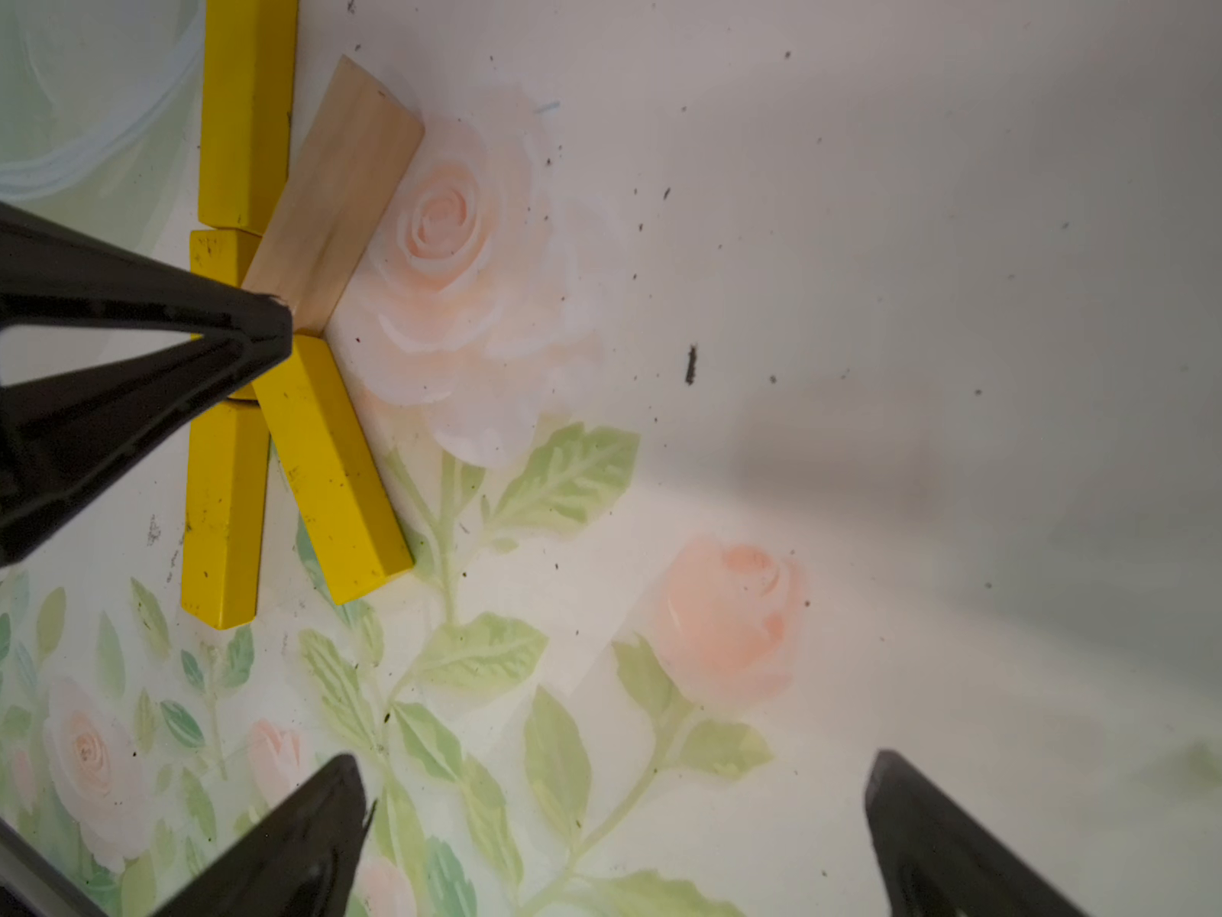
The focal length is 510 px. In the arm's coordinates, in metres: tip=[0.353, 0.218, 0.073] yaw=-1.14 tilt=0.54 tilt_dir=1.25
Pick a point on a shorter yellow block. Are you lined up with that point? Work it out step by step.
Shorter yellow block: at (313, 425)
Where the gripper would land: (704, 636)
Error right in the image ~ -0.144 m
Error up in the image ~ 0.058 m
Image right, in the arm's axes = (cos(yaw), sin(yaw)) = (cos(-1.14), sin(-1.14)) = (0.418, -0.909)
Image up, in the arm's axes = (-sin(yaw), cos(yaw)) = (0.909, 0.418)
Move = error right * image right + error up * image up = -0.144 * (0.418, -0.909) + 0.058 * (0.909, 0.418) = (-0.007, 0.155) m
Target = tip + move = (0.353, 0.218) + (-0.007, 0.155) = (0.346, 0.373) m
Length of the move = sqrt((-0.007)**2 + 0.155**2) = 0.155 m
Lined up (within 0.02 m)? 0.155 >= 0.02, so no
